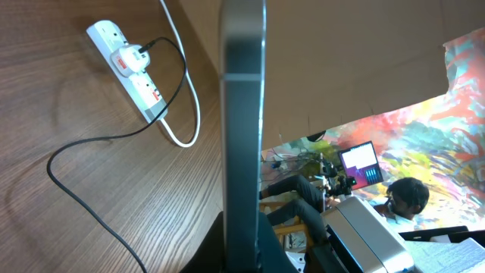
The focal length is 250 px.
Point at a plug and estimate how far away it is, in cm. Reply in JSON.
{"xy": [130, 60], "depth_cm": 43.2}
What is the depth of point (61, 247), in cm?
30.8
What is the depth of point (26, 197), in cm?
29.1
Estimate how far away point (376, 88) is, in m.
0.781
